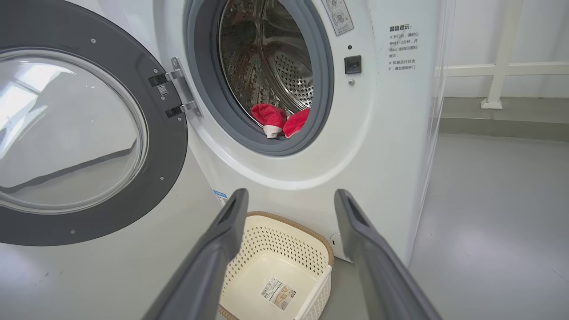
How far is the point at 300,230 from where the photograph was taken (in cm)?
51.3

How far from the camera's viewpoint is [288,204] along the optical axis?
53.5 centimetres

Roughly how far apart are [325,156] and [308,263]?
11.69 inches

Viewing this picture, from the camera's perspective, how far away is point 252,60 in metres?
0.661

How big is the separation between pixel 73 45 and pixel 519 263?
100.5 centimetres

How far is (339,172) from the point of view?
39.1 centimetres

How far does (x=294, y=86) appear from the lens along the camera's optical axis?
28.62 inches

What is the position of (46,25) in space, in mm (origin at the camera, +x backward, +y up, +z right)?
(-336, 221, -399)

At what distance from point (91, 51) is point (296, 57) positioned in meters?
0.506

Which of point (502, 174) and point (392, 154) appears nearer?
point (392, 154)

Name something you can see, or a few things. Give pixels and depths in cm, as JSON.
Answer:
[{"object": "machine", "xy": [378, 134], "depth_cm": 31.3}, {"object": "white rail", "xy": [498, 71], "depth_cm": 81.4}]

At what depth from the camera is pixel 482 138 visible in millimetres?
854

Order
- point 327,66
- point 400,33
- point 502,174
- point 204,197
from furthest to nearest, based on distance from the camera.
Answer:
point 204,197 > point 502,174 > point 327,66 > point 400,33

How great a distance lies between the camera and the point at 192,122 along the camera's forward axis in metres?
0.588

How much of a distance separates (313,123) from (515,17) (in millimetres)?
919

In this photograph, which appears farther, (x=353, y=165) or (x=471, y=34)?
(x=471, y=34)

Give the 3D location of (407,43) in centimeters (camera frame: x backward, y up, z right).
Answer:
(-23.7, 12.6, 13.5)

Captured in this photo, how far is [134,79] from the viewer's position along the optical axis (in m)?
0.446
